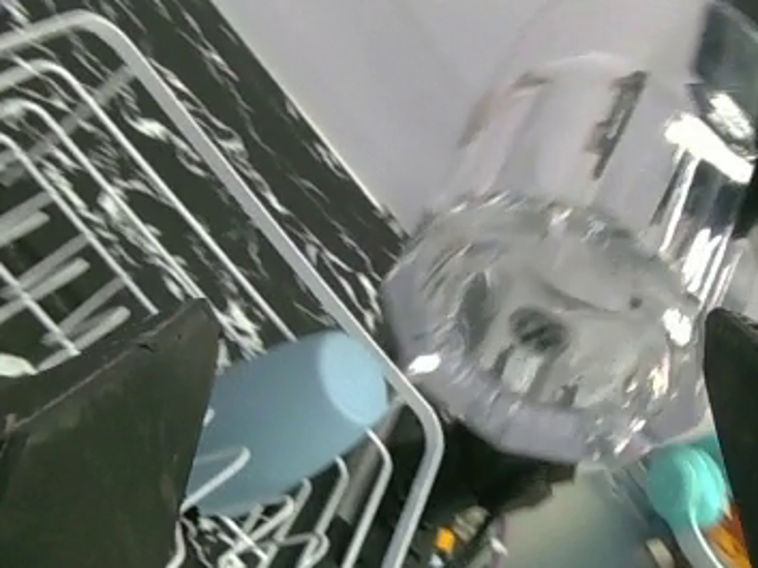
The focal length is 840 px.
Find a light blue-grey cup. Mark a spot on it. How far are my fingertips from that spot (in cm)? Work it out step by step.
Where the fingertips would meet: at (459, 320), depth ~ 14.9 cm
Light blue-grey cup: at (307, 397), depth ~ 41.0 cm
Forward = object depth - fingertip depth = 41.0 - 14.9 = 26.1 cm
Right of the fingertips ~ -7.8 cm
Down from the fingertips ~ 7.2 cm
Straight-line distance = sqrt(forward**2 + right**2 + down**2) = sqrt(26.1**2 + (-7.8)**2 + 7.2**2) = 28.2 cm
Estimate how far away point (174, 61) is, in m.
0.652
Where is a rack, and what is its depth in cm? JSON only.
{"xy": [7, 198], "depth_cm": 46.7}
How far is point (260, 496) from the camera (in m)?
0.433
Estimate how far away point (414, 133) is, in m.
0.832
